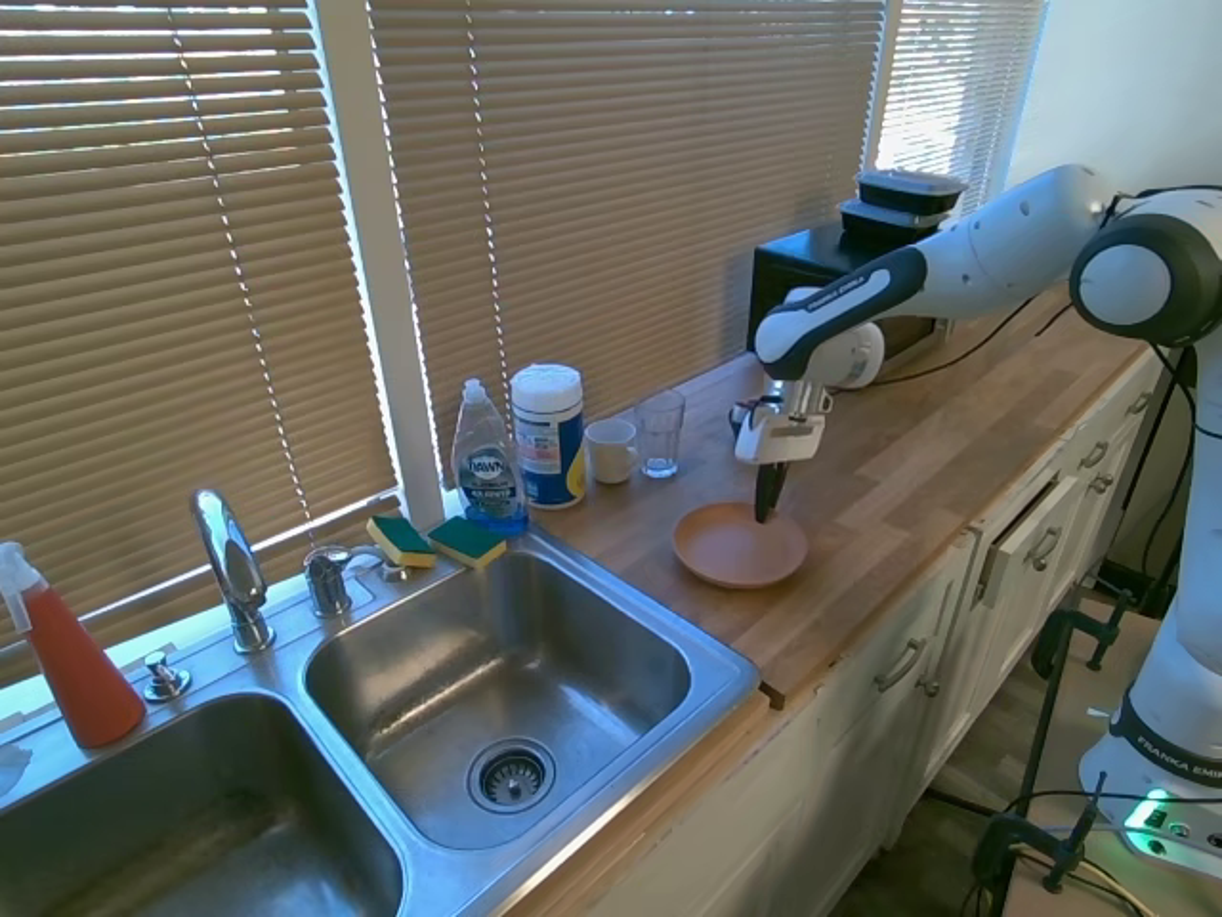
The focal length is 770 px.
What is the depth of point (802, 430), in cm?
115.8
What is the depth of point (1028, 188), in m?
0.75
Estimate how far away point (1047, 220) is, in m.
0.73
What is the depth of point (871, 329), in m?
1.00
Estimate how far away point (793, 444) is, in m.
1.14
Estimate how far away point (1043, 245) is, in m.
0.74
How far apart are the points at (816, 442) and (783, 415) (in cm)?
13.0
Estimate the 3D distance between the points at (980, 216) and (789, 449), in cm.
43.6
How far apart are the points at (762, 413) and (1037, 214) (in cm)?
42.2
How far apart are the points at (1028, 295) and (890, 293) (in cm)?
13.4
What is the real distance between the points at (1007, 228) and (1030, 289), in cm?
7.1
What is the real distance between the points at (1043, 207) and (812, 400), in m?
0.42
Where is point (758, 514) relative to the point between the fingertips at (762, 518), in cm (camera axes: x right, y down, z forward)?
-0.8, -0.7, -1.1
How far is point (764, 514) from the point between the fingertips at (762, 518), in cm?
2.0
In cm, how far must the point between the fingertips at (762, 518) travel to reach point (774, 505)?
2.7
